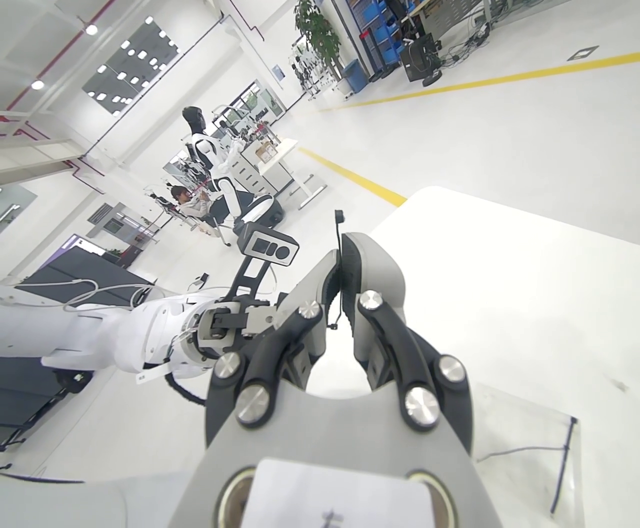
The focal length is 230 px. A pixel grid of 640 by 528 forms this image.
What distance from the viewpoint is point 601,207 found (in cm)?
97.7

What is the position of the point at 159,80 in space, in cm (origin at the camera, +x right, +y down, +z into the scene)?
(-443.7, -410.9, 550.2)

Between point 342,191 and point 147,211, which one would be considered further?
point 147,211

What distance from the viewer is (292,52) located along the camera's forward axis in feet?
20.194

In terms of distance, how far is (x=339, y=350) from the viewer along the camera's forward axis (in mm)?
480

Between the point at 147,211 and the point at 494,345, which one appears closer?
the point at 494,345

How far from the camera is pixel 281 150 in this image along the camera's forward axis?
2679mm

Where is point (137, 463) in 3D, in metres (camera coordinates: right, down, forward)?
(-1.650, 1.765, 1.804)

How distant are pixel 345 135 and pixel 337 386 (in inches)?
154.22

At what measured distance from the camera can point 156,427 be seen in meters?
1.959

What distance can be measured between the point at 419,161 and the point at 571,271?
6.259 feet

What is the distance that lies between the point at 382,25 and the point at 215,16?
444.9 cm

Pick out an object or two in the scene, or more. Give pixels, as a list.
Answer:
- black zip tie (339,216)
- clear sheet (530,425)

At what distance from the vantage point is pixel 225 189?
2.697 metres

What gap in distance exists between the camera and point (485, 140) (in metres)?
1.684

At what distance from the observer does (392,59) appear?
4366 mm

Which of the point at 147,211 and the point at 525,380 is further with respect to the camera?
the point at 147,211

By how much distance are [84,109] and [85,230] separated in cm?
293.0
